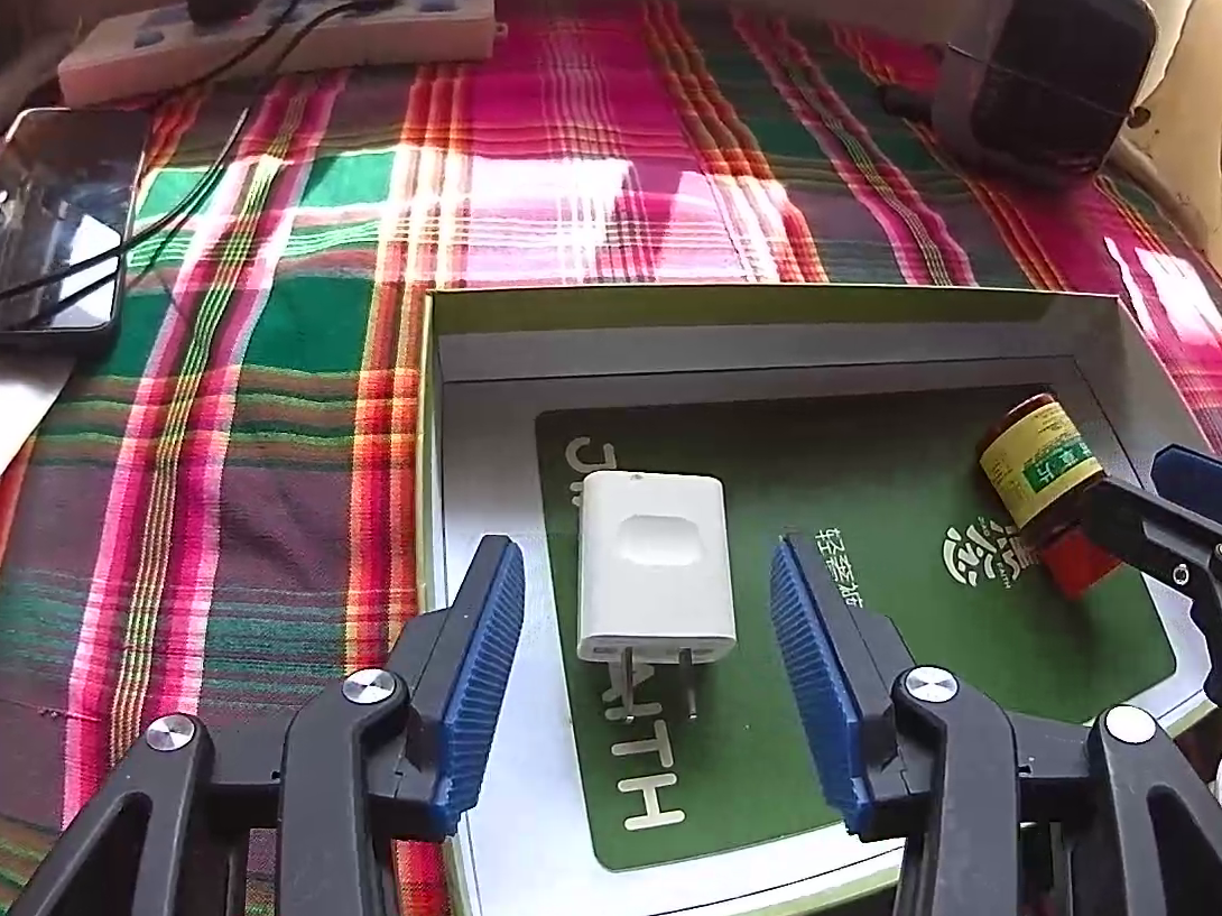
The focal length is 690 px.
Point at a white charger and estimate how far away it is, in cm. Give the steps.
Position in the image: (657, 567)
Edges: (577, 589), (732, 589)
Apparent size = 732 - 577 = 155 px
True size ≈ 3.3 cm
Depth = focal length * true size / apparent size = 690 * 3.3 / 155 = 14.7 cm
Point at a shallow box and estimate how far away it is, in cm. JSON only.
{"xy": [755, 332], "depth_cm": 19.5}
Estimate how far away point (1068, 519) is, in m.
0.165
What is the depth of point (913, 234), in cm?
27.9
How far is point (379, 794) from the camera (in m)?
0.063
